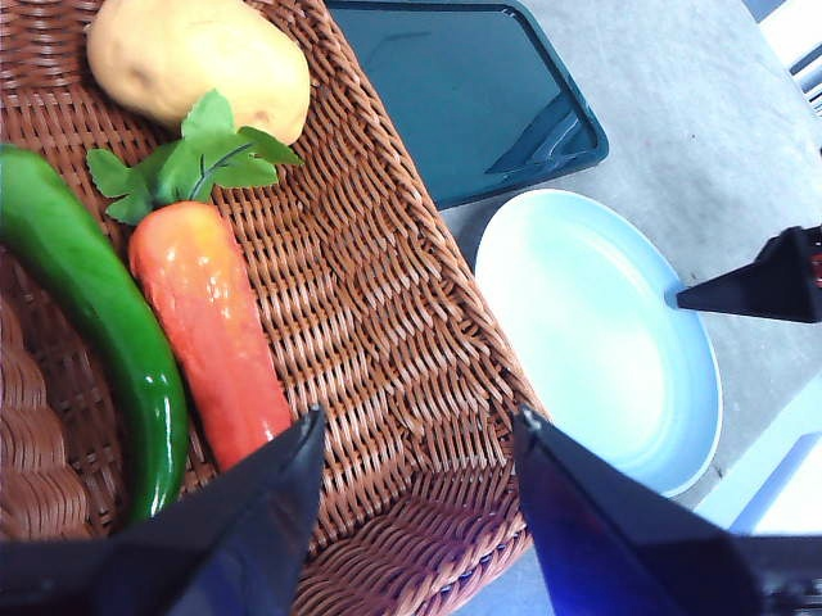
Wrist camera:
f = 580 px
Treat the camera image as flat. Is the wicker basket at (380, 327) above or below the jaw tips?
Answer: above
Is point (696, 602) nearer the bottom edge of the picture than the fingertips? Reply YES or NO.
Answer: YES
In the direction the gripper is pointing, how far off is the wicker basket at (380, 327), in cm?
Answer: 14 centimeters
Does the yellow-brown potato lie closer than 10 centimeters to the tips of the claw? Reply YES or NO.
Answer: NO
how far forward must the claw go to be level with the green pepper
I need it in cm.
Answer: 8 centimeters
